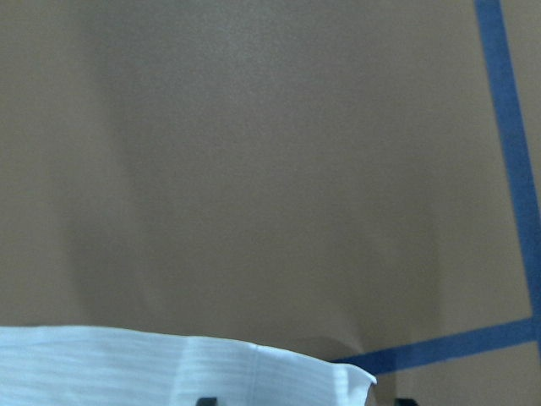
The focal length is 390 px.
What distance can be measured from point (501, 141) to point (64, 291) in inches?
7.28

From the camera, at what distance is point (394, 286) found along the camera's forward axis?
15.7 centimetres

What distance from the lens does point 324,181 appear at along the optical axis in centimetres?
15.6

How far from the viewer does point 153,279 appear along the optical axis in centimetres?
15.8

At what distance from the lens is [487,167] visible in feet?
0.509

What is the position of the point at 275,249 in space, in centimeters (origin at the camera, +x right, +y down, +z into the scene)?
(0.2, 1.9, 15.7)

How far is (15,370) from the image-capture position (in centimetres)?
15.7

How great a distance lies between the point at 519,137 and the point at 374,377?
112 millimetres

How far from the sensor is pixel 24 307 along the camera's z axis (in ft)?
0.519

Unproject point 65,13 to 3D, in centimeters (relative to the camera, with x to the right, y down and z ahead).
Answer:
(-8.2, -7.4, 15.4)

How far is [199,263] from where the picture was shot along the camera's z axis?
0.157 metres

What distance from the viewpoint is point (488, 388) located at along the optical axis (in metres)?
0.158

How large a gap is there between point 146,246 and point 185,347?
43 millimetres

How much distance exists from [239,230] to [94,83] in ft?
0.270

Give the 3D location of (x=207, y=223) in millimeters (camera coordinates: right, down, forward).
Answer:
(-26, 9, 157)

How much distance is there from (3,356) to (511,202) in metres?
0.213

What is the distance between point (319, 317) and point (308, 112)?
8.2 cm

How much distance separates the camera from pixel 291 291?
0.157 m
